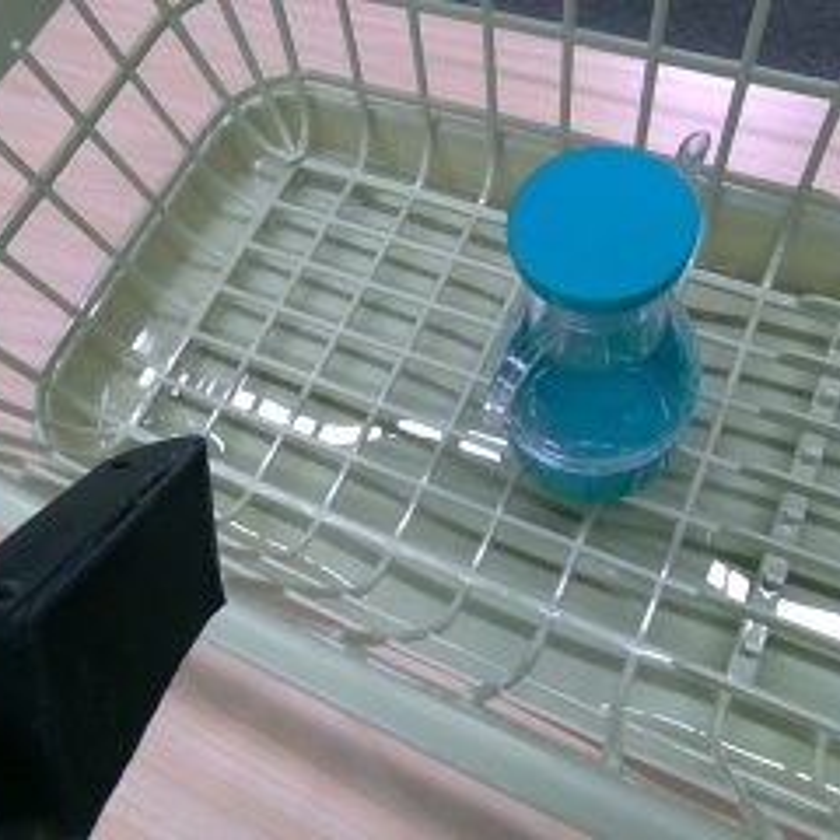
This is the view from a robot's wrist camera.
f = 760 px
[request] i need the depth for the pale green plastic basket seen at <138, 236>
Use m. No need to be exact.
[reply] 0.30 m
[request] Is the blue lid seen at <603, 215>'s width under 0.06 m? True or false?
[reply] true
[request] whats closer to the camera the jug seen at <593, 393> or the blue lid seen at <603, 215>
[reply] the blue lid
